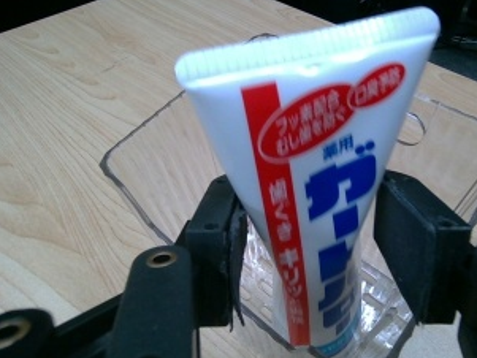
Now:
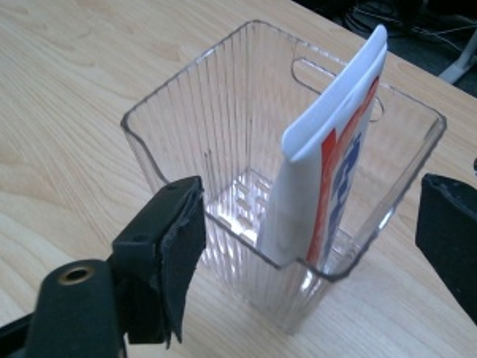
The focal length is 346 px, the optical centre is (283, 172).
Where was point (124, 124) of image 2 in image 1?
[104, 164]
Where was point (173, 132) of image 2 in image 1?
[172, 168]
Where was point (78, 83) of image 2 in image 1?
[98, 117]
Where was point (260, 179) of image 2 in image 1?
hidden
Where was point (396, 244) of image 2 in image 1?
hidden
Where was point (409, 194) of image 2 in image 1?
hidden
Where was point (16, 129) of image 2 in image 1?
[35, 167]
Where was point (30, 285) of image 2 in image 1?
hidden
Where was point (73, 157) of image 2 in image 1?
[87, 195]
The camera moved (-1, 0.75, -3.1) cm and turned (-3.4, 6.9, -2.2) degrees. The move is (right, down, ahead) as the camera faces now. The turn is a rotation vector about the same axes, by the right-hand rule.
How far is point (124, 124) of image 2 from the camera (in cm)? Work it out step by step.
In image 1: (104, 164)
Lens distortion: small
Without the rotation = (104, 164) rotated by (3.4, -6.9, 2.2) degrees = (47, 134)
Parallax in x = 47 − 124 = -77 px
Pixels from centre = 47 − 283 = -236 px
Depth = (focal length × move right − pixels from centre × move ahead) ÷ parallax = (346 × (-1) − (-236) × (-3.1)) ÷ (-77) = (-346 − 731.6) ÷ (-77) = -1077.6 ÷ (-77) = 14.0 cm
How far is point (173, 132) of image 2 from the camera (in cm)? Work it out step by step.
In image 1: (172, 168)
Lens distortion: small
Without the rotation = (172, 168) rotated by (3.4, -6.9, 2.2) degrees = (124, 141)
Parallax in x = 124 − 173 = -49 px
Pixels from centre = 124 − 283 = -159 px
Depth = (focal length × move right − pixels from centre × move ahead) ÷ parallax = (346 × (-1) − (-159) × (-3.1)) ÷ (-49) = (-346 − 492.9) ÷ (-49) = -838.9 ÷ (-49) = 17.1 cm
